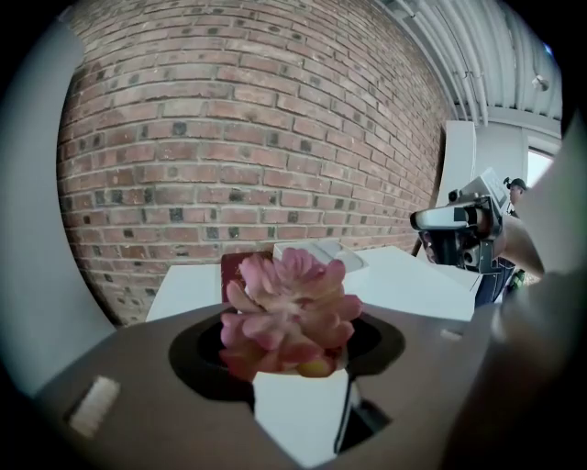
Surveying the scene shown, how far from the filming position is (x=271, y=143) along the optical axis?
35.5 cm

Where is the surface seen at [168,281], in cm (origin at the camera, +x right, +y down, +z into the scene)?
(-35.3, 13.7, 30.6)

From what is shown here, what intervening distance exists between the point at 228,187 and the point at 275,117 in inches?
9.65

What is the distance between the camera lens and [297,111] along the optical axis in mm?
339

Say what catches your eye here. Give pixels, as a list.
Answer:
- pink flower (287, 310)

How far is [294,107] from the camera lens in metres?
0.331

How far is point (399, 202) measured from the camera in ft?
2.343

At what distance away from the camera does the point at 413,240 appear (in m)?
1.044

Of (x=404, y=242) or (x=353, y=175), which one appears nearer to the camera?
(x=353, y=175)

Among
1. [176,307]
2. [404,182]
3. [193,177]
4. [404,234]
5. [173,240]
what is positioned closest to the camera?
[176,307]

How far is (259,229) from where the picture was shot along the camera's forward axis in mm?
442

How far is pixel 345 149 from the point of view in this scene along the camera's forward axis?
448mm

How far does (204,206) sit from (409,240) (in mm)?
1428

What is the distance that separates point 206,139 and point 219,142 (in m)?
0.036

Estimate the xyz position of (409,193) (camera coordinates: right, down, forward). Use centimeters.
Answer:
(77.8, -26.8, 73.4)

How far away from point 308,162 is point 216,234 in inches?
14.56

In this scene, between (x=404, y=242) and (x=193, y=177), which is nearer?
(x=193, y=177)

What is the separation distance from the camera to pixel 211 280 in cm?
35.4
